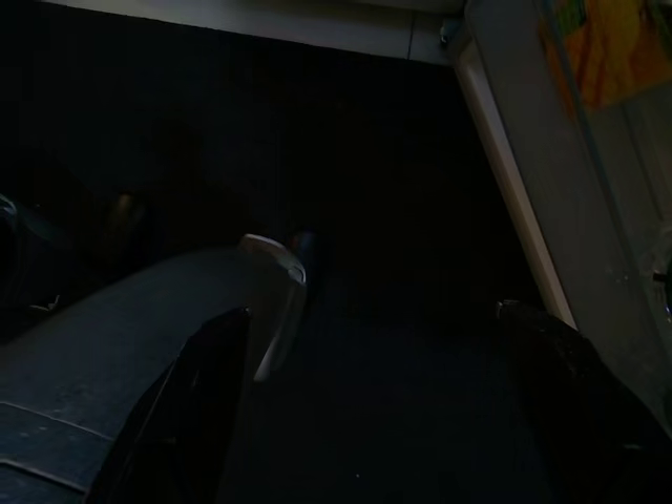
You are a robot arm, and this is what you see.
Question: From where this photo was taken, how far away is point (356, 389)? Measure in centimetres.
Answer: Looks like 64.8 centimetres.

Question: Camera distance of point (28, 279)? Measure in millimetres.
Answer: I'd say 432 millimetres.

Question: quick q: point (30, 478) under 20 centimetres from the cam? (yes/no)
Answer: Yes.

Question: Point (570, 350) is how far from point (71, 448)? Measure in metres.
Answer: Somewhere around 0.104 metres.

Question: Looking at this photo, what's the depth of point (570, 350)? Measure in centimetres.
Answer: Its depth is about 8.0 centimetres.

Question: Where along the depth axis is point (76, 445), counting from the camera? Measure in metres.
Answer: Depth: 0.091 metres.

